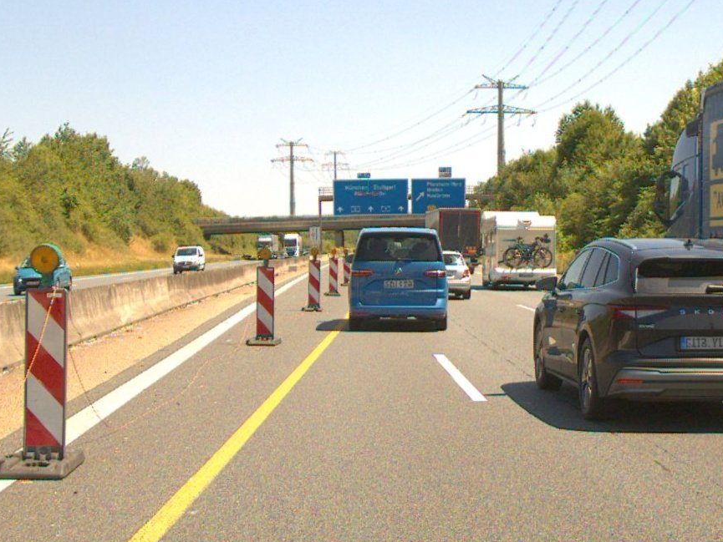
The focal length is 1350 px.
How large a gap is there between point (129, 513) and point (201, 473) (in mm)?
1346

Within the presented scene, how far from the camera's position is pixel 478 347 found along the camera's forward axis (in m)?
21.2

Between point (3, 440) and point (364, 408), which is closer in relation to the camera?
point (3, 440)

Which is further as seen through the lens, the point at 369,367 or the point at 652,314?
the point at 369,367

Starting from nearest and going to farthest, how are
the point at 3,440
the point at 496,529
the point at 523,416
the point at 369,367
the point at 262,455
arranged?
1. the point at 496,529
2. the point at 262,455
3. the point at 3,440
4. the point at 523,416
5. the point at 369,367

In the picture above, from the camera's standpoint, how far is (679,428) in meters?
11.5

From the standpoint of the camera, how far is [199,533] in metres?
7.45

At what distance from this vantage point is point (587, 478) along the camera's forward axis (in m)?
9.13

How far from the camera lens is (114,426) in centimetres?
1164

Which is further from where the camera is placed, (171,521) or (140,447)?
(140,447)

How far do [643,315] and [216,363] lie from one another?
8.10 meters

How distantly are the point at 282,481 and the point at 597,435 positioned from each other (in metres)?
3.29

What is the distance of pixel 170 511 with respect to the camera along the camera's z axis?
7933mm

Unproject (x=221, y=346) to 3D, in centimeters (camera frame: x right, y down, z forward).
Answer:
(-219, 112, 2125)

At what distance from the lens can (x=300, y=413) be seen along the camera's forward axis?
41.6 ft

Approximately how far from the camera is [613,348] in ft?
36.6

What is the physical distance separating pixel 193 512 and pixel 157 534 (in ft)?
2.13

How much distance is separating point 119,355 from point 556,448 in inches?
408

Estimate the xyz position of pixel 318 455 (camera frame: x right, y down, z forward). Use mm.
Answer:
(-311, 1305, 10052)

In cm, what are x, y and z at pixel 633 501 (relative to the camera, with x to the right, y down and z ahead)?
(168, 136, 832)

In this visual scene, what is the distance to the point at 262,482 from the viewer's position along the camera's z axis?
9043mm

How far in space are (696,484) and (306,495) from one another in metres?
2.57

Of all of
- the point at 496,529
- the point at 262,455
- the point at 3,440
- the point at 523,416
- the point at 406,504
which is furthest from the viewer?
the point at 523,416
